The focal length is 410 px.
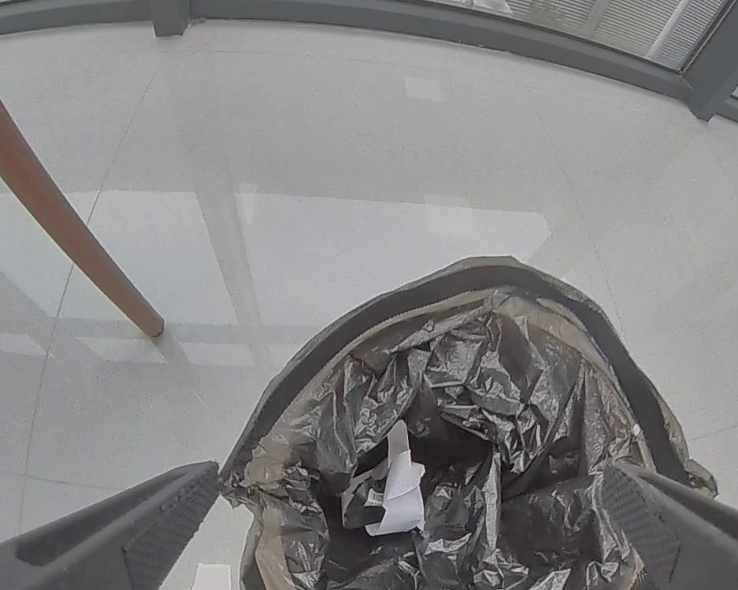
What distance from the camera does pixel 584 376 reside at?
249 mm

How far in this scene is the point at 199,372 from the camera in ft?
1.510

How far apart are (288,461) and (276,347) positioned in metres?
0.294

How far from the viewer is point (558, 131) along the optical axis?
76.9 cm

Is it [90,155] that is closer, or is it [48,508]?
[48,508]

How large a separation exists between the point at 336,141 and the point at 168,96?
1.090 feet

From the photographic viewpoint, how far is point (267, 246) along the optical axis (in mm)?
549

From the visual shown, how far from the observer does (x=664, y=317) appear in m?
0.588

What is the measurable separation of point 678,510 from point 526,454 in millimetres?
184

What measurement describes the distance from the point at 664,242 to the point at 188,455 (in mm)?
849

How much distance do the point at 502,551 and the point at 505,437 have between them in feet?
0.262

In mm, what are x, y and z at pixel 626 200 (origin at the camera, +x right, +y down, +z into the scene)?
(506, -182, 703)

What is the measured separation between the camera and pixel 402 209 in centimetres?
60.9

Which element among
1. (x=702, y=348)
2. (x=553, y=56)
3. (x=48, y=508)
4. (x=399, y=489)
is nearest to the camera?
(x=399, y=489)

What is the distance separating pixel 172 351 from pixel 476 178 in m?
0.533

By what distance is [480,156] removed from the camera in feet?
2.267

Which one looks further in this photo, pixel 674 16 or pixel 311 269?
pixel 674 16

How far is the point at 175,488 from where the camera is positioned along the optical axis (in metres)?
0.084

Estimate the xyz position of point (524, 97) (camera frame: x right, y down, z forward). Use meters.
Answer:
(0.341, -0.437, 0.808)

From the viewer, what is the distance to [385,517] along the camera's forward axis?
9.40 inches

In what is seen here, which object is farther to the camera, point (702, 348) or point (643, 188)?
point (643, 188)

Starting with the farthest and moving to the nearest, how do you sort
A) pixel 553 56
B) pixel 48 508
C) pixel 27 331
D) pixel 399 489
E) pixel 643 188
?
pixel 553 56 > pixel 643 188 > pixel 27 331 > pixel 48 508 > pixel 399 489

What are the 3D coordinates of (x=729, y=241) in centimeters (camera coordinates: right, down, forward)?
(80.1, -10.9, 71.0)
